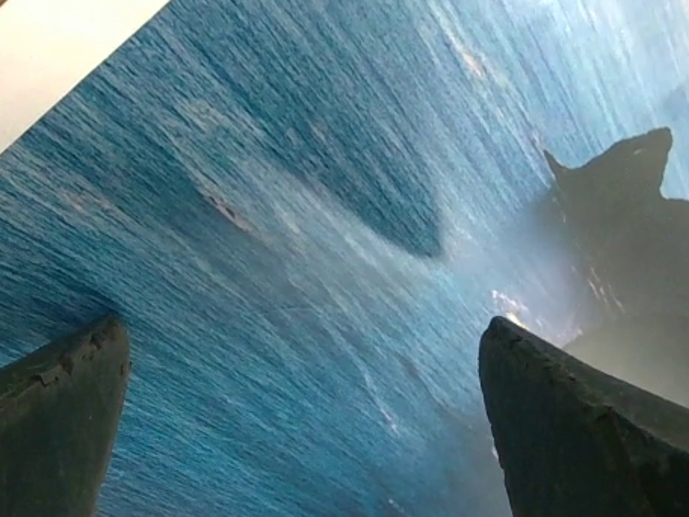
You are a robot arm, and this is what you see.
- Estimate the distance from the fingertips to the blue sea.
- 3 cm.
